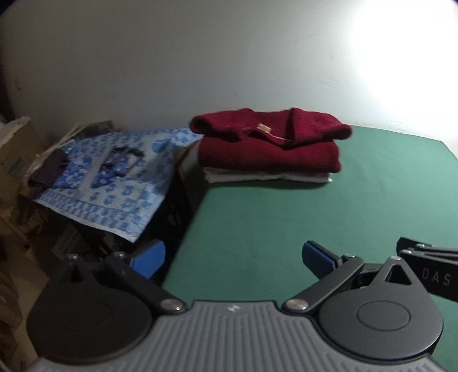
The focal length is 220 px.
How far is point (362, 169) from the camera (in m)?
0.420
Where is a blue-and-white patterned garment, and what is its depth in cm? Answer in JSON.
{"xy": [114, 177], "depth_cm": 52.8}
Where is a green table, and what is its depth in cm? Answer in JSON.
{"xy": [286, 223], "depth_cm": 33.5}
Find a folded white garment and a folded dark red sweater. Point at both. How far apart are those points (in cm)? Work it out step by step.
Folded white garment: pixel (266, 177), depth ≈ 42.1 cm
Folded dark red sweater: pixel (268, 145), depth ≈ 39.2 cm
Offset across the image ≈ 5.9 cm
Depth offset = 42.1 − 39.2 = 2.9 cm
Distance = √(offset across the image² + depth offset²) = √(5.9² + 2.9²) = 6.6 cm
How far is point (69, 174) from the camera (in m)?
0.571
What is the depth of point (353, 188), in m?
0.379
